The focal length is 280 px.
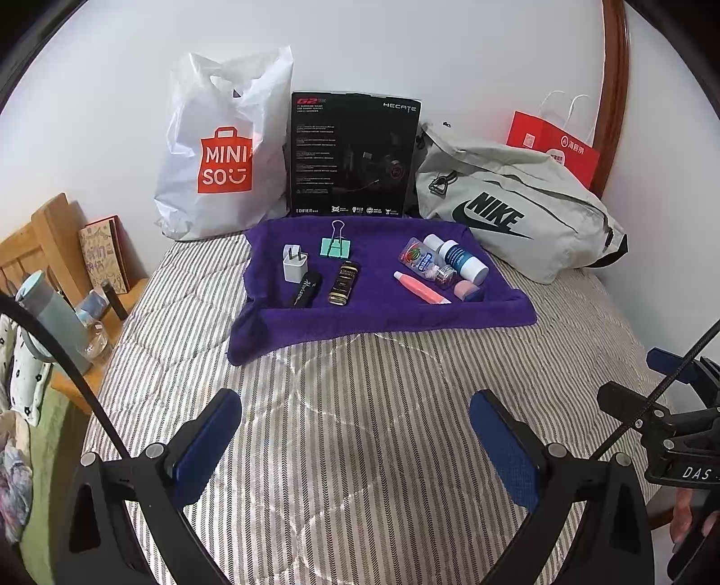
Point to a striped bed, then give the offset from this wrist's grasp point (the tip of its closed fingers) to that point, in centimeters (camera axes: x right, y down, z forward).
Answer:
(360,428), offset (0.4, 6.7, 9.8)

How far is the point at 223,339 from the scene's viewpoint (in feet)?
0.94

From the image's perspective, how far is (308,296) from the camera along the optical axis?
319 millimetres

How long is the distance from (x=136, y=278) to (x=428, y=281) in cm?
77.1

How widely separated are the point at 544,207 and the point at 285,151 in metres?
0.43

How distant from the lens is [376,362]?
0.28 meters

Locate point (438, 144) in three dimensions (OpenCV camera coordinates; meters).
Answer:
(0.134, -0.276, 0.378)

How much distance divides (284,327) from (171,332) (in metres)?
0.15

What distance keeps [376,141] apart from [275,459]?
1.508 feet

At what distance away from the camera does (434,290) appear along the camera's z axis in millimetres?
362

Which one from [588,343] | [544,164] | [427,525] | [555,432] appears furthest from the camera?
[544,164]

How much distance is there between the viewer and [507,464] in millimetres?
72

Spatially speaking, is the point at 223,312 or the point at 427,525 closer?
the point at 427,525

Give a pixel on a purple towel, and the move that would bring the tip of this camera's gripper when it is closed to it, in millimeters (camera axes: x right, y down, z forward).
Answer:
(383, 311), offset (28, -36, 153)

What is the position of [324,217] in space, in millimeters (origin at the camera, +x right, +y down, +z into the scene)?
(-49, -150, 416)

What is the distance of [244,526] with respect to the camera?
15.5 cm

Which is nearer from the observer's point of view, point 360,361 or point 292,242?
point 360,361

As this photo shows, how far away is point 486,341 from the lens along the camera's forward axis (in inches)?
12.14

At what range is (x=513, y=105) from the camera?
39.9 centimetres
